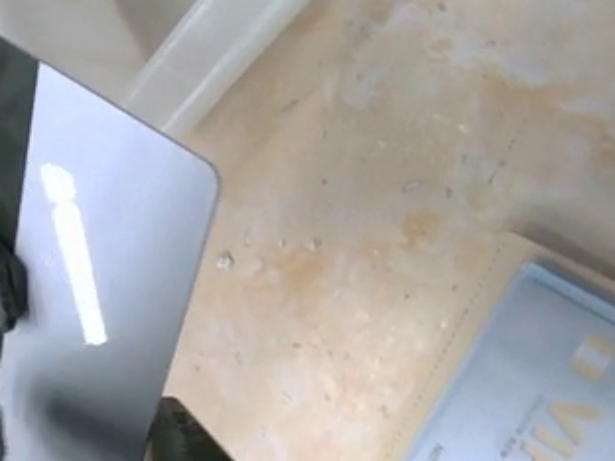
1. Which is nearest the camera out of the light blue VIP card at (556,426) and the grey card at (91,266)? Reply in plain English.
the grey card
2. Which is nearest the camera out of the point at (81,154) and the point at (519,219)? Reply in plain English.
the point at (81,154)
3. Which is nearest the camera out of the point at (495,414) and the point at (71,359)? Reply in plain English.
the point at (71,359)
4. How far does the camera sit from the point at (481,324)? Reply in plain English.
It's about 285mm away.
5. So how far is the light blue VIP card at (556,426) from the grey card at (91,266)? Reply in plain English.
approx 176mm
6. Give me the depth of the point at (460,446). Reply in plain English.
Maybe 275mm.
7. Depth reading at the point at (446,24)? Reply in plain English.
Maybe 300mm.
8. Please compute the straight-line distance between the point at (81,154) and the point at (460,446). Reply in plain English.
roughly 190mm
